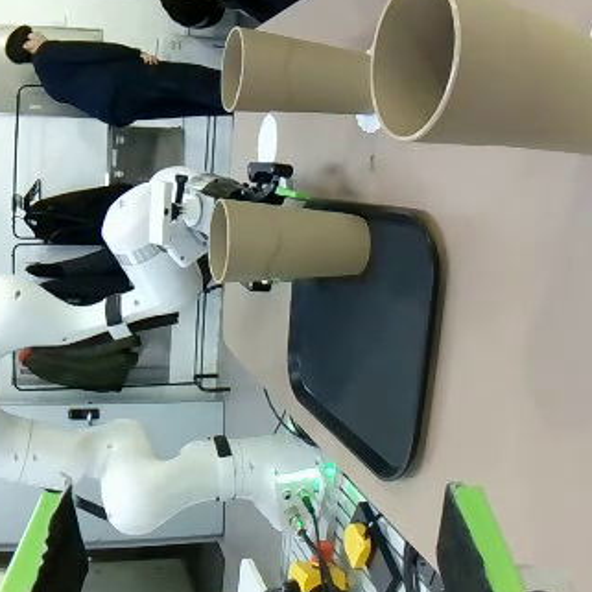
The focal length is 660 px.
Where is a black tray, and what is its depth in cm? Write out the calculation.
Location: (364, 332)
Endpoints: (350, 448), (376, 207)
Apparent size = sqrt((376 - 350)**2 + (448 - 207)**2) = 242 px
True size ~ 26.6 cm
Distance = focal length * true size / apparent size = 660 * 26.6 / 242 = 72.5 cm
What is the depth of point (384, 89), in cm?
34.3
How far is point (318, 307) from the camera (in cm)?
83.2
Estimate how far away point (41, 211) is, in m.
3.939
